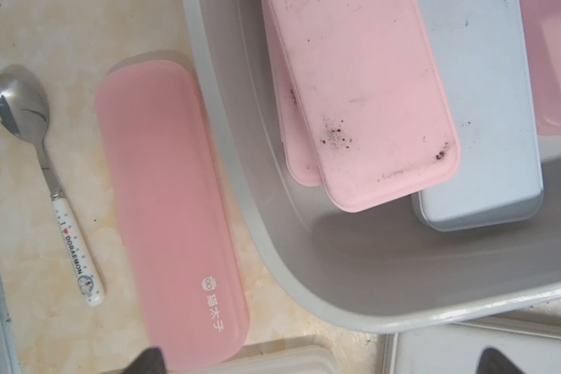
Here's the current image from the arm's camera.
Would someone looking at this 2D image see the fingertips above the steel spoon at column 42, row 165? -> No.
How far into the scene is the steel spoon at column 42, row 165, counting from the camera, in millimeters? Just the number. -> 286
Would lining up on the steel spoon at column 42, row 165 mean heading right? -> No.
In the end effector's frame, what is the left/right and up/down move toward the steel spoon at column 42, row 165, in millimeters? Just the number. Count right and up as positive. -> [-205, -55]
